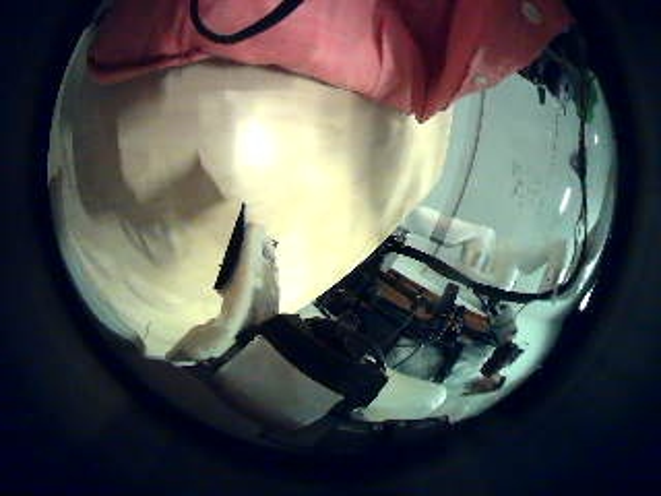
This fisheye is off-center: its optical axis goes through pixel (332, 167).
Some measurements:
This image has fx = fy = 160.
Q1. Work out whether the point at (x=379, y=114) or the point at (x=401, y=85) is the more distant one.
A1. The point at (x=379, y=114).

Q2. I want to know how far the point at (x=304, y=153) is from the point at (x=401, y=85).
A2. 10.8 cm.

Q3. distance camera the point at (x=354, y=48)
A3. 8.0 cm.

Q4. What's the camera's distance to the point at (x=306, y=122)?
A4. 10.9 cm.

Q5. What's the depth to the point at (x=474, y=207)?
A5. 89.8 cm.

Q6. what depth is the point at (x=420, y=275) at
A6. 126.4 cm.

